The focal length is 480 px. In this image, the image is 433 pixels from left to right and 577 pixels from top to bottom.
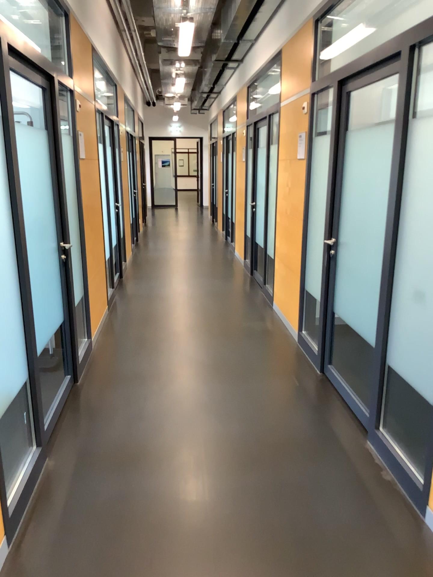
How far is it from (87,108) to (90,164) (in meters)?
0.47

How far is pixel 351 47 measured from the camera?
394 cm

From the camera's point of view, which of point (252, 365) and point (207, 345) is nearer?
point (252, 365)

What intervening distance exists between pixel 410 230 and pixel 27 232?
119 inches

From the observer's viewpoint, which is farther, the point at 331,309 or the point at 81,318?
the point at 81,318

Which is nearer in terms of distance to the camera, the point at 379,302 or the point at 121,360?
the point at 379,302

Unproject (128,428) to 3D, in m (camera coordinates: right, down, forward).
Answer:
(-0.52, 0.88, 2.86)

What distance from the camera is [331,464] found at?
8.27ft

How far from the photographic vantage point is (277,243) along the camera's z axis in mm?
4742

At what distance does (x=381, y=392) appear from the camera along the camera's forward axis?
262cm

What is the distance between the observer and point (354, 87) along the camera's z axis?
9.47ft

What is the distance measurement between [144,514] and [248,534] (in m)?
0.48

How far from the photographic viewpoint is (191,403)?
3166 millimetres

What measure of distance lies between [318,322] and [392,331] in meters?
1.10

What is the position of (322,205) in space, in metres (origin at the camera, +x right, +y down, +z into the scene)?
(0.75, -0.54, 3.35)

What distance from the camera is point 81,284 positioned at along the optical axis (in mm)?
3994

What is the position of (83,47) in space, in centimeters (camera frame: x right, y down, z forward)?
(-109, -194, 395)

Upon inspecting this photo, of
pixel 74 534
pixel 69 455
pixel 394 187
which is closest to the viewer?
pixel 74 534

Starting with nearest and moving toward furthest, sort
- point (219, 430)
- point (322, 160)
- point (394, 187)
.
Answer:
1. point (394, 187)
2. point (219, 430)
3. point (322, 160)

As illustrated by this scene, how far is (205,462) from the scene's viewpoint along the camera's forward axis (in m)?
2.55

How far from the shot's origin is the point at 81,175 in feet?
12.7

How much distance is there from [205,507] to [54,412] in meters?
1.24

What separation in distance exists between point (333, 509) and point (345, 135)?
231 cm
